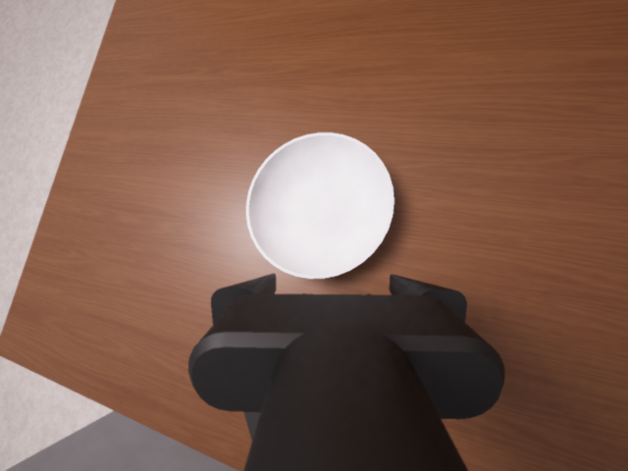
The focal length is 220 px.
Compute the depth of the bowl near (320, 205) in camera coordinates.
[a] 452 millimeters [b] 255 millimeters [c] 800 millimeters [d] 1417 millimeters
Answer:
[b]
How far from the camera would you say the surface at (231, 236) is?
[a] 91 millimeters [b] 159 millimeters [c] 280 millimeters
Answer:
[c]
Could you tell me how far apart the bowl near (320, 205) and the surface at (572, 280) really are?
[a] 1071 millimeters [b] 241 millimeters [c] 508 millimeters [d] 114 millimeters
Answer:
[b]
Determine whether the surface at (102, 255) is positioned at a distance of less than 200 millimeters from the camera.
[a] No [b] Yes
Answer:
[a]
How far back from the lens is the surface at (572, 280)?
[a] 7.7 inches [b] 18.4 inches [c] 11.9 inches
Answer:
[a]
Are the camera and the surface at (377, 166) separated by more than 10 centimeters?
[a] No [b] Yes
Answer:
[b]
